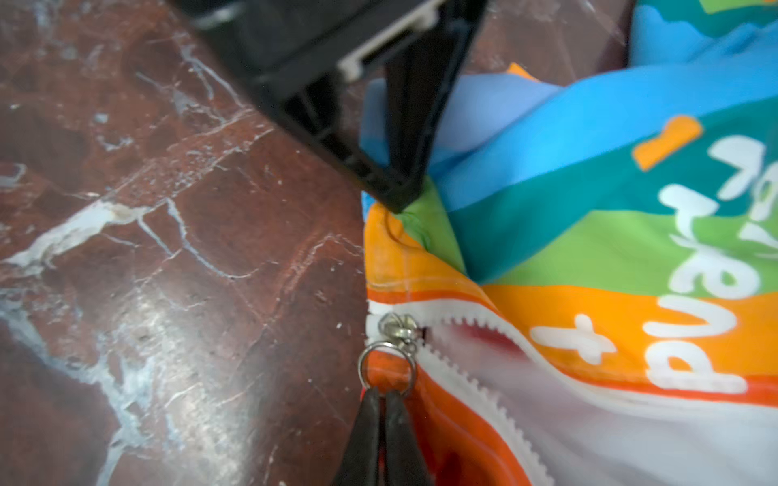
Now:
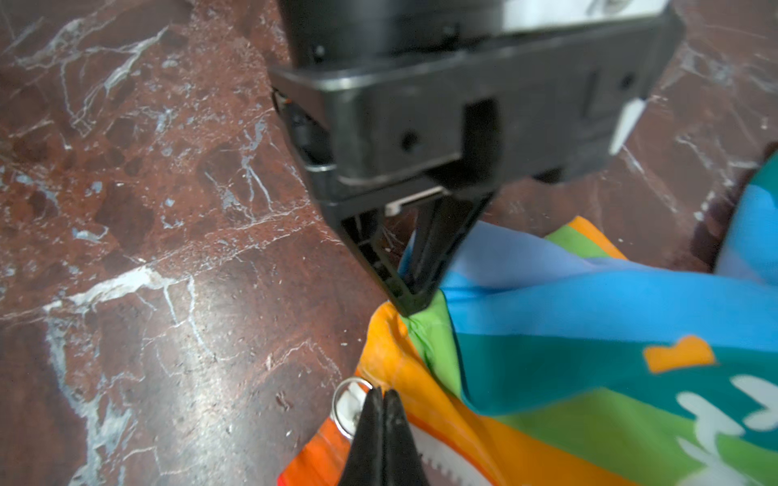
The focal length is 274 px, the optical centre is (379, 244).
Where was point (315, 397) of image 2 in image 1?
[355, 284]
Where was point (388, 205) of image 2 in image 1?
moved
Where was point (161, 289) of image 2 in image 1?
[134, 222]
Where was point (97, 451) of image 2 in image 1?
[129, 410]
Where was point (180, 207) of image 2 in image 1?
[120, 121]
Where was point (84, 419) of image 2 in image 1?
[96, 385]
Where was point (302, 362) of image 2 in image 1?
[331, 256]
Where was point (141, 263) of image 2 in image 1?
[93, 197]
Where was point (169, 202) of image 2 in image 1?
[101, 117]
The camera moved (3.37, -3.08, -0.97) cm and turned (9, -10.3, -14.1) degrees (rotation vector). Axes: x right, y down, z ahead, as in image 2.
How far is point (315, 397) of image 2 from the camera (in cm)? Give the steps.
Match in image 1: (355, 284)
Lens distortion: small, but non-square pixels can throw off triangulation
Depth by eye ≈ 12.5 cm
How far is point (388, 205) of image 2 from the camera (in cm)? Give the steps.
Match in image 1: it moved, so can't triangulate
Depth by eye ≈ 7.8 cm
